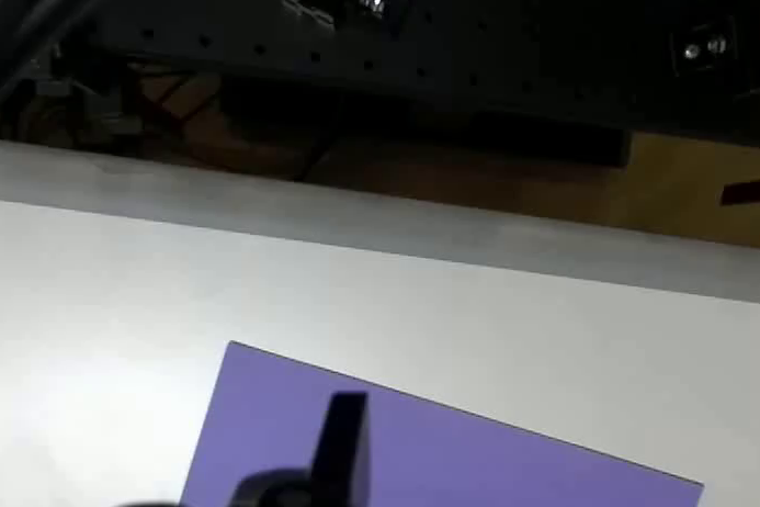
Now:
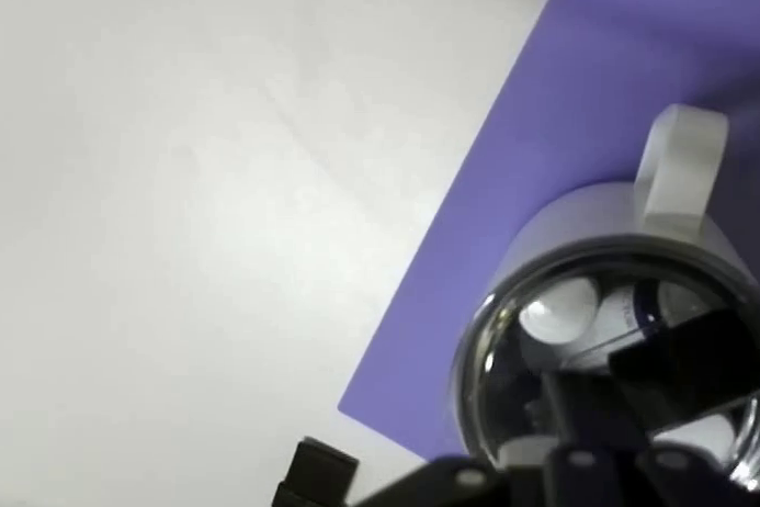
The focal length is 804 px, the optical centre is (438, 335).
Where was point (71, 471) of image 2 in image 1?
out of view
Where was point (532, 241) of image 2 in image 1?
out of view
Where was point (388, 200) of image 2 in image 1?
out of view
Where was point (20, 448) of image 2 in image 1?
out of view
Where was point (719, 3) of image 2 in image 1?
[277, 456]
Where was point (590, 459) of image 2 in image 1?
on the gripper
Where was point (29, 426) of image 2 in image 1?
out of view
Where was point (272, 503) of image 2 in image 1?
out of view
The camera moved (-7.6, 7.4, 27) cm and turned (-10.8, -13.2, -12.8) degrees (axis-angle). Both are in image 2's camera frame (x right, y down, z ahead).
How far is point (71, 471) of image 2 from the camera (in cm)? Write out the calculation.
In image 1: out of view, so can't triangulate
Estimated depth: about 36.9 cm
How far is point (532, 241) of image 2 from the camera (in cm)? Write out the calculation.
In image 1: out of view, so can't triangulate
Estimated depth: about 22.7 cm
